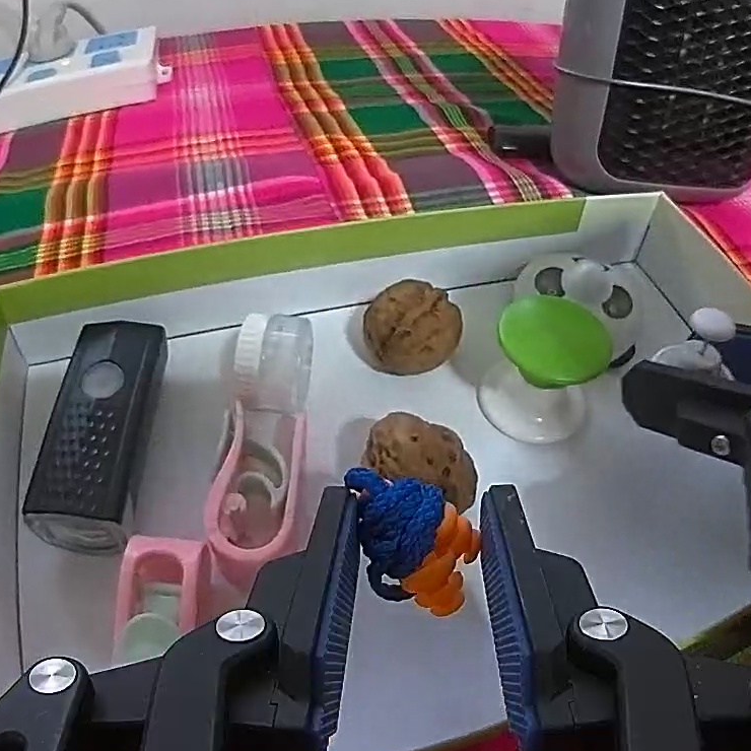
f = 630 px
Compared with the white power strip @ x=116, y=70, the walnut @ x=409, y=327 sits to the right in the photo.
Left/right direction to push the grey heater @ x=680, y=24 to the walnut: left.
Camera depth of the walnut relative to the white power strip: closer.
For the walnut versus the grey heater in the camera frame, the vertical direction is down.
